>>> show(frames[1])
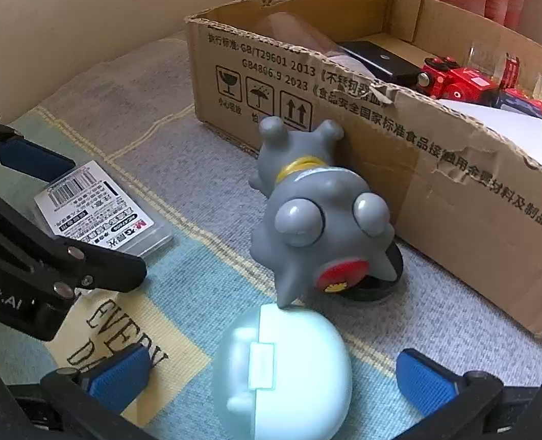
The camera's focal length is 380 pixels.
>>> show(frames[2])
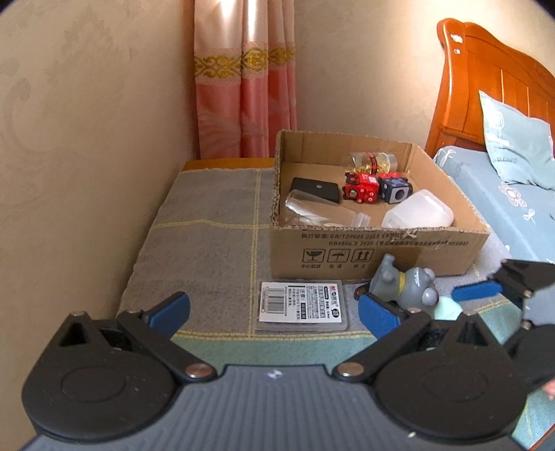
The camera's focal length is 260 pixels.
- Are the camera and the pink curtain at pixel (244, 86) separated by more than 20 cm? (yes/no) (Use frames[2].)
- Yes
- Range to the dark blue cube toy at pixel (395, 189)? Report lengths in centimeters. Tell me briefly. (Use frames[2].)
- Roughly 33.0 cm from the viewpoint.
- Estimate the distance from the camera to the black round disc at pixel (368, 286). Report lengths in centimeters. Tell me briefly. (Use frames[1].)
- Roughly 15.5 cm from the viewpoint.
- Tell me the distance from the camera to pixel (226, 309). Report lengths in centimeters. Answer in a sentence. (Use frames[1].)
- It's about 16.1 cm away.
